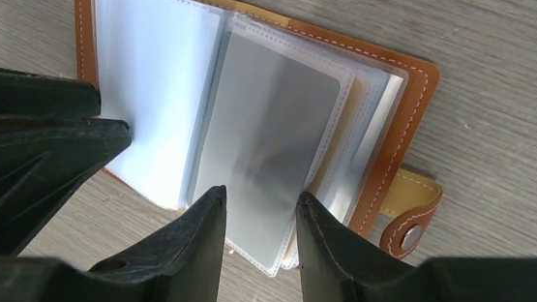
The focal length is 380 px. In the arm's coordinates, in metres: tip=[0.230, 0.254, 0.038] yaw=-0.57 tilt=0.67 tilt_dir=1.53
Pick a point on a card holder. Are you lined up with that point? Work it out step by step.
Card holder: at (382, 174)
Spot straight below the gripper: (267, 189)
Gap right in the image ~ 0.044 m
Gap up in the image ~ 0.009 m
Image right, in the arm's axes = (cos(yaw), sin(yaw)) = (cos(-0.57), sin(-0.57)) = (0.842, -0.540)
Image up, in the arm's axes = (-sin(yaw), cos(yaw)) = (0.540, 0.842)
Move = gap right * image right + gap up * image up = 0.044 * (0.842, -0.540) + 0.009 * (0.540, 0.842) = (0.042, -0.016) m
Goal = tip + move = (0.230, 0.254) + (0.042, -0.016) = (0.272, 0.238) m
Length of the move = sqrt(0.042**2 + (-0.016)**2) = 0.045 m
Lined up (within 0.02 m)? 0.045 >= 0.02, so no
